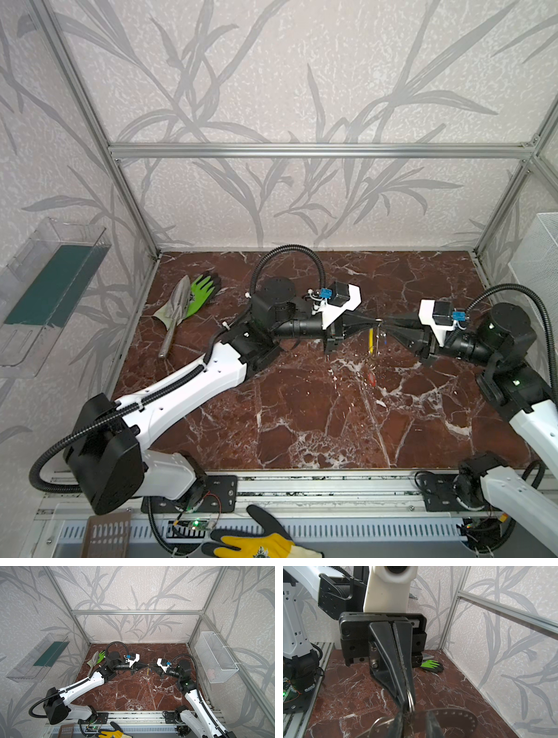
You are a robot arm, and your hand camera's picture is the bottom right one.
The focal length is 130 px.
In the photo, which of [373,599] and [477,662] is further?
[477,662]

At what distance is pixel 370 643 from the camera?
0.133 m

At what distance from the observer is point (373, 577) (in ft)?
0.394

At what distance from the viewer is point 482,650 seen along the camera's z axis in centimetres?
71.8

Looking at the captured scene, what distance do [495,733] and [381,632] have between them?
595mm

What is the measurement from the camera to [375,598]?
0.138 m

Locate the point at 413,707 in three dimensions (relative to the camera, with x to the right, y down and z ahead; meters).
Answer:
(-0.006, 0.037, 0.098)

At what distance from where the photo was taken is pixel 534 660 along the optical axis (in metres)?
0.523

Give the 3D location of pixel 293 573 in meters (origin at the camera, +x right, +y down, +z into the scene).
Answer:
(-0.242, -0.141, 0.226)

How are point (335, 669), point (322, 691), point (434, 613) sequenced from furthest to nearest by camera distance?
point (434, 613)
point (335, 669)
point (322, 691)

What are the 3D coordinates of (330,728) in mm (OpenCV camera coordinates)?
(-271, 213, 390)

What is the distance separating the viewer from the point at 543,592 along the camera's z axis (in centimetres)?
48.5

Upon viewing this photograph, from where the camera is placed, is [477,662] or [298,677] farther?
[477,662]

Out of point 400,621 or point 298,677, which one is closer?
point 400,621

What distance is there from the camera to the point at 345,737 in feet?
1.257

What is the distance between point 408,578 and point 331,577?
0.197 metres

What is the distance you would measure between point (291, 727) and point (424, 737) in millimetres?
392

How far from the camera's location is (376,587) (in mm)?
129

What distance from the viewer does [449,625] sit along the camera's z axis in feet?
3.075

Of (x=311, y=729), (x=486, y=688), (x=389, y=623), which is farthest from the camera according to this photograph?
(x=486, y=688)

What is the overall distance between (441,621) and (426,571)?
32.8 cm

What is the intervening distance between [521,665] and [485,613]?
28.1 cm

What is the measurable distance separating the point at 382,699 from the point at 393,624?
44.2cm
